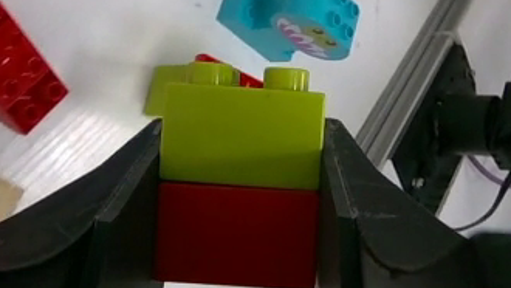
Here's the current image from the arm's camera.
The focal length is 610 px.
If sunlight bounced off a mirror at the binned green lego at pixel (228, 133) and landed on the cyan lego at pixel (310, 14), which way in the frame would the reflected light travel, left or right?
right
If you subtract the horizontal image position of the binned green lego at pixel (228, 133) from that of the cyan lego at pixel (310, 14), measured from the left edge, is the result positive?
yes
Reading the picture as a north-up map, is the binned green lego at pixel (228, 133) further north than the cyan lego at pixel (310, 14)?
no
